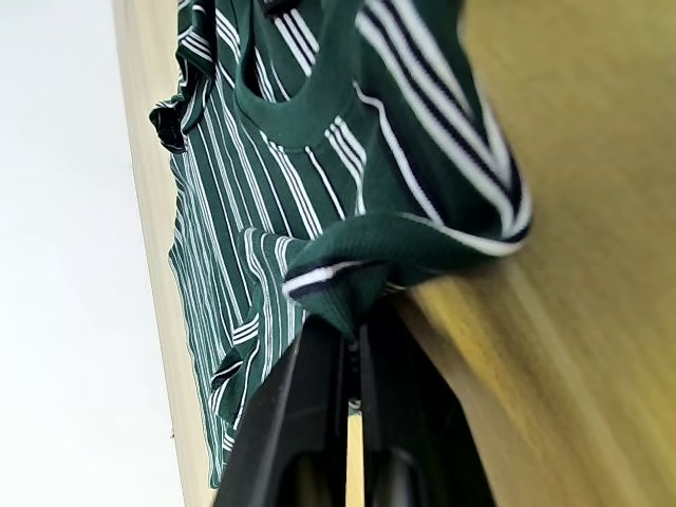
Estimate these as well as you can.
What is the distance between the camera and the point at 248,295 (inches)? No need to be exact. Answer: 7
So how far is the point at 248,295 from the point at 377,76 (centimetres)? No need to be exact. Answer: 14
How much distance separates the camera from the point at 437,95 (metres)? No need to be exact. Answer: 0.08
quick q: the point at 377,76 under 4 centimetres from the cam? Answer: no
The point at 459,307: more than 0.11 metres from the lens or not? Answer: no
